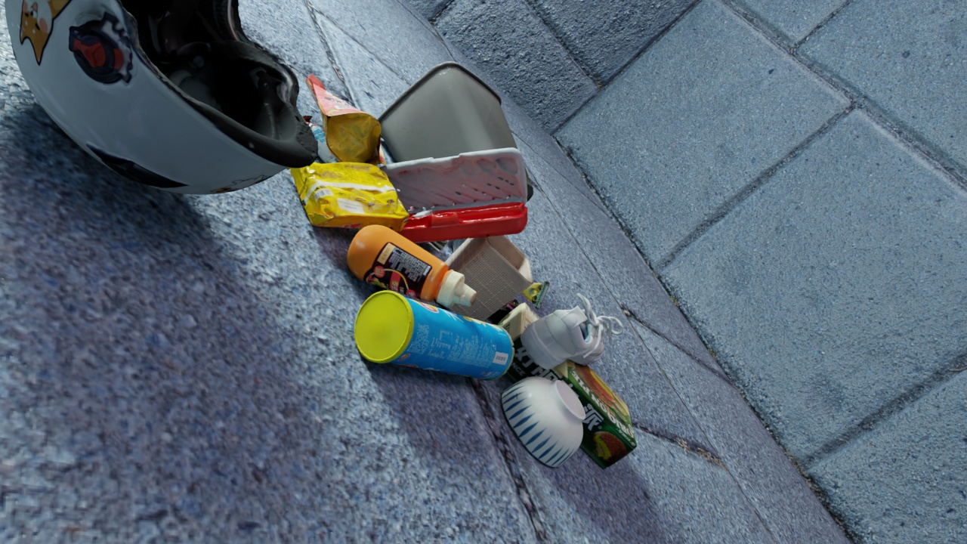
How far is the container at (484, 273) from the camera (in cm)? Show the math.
Opposite edges: (446, 262), (529, 262)
Actual size across the line of sight ≈ 11.4 cm
Apparent size = 529 - 446 = 83 px
Focal length ≈ 690 px
Depth = focal length · actual size / apparent size = 690 · 11.4 / 83 = 94.8 cm
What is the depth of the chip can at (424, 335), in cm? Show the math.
Opposite edges: (354, 324), (513, 348)
Actual size across the line of sight ≈ 17.6 cm
Apparent size = √((513 - 354)² + (348 - 324)²) = 161 px
Depth = focal length · actual size / apparent size = 690 · 17.6 / 161 = 75.4 cm
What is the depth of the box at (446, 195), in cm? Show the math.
Opposite edges: (400, 200), (528, 185)
Actual size across the line of sight ≈ 16.6 cm
Apparent size = √((528 - 400)² + (200 - 185)²) = 129 px
Depth = focal length · actual size / apparent size = 690 · 16.6 / 129 = 88.8 cm
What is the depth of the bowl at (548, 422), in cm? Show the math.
Opposite edges: (521, 379), (573, 454)
Actual size across the line of sight ≈ 11.4 cm
Apparent size = √((573 - 521)² + (454 - 379)²) = 91 px
Depth = focal length · actual size / apparent size = 690 · 11.4 / 91 = 86.4 cm
